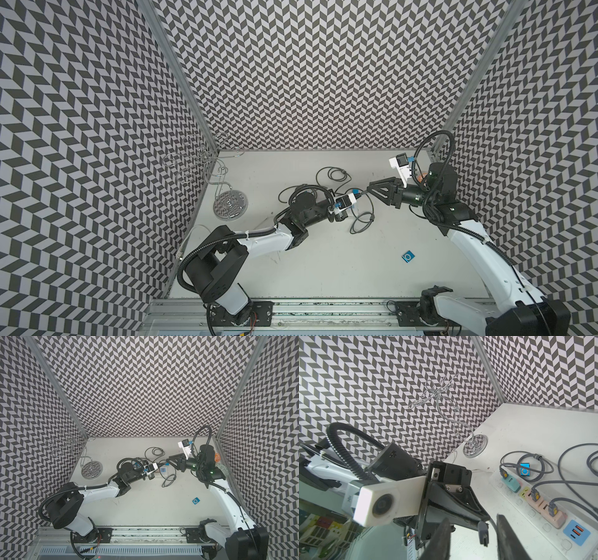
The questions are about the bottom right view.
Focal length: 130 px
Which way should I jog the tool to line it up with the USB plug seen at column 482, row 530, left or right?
Right
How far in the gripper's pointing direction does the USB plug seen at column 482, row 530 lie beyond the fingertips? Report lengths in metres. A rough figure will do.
0.01 metres
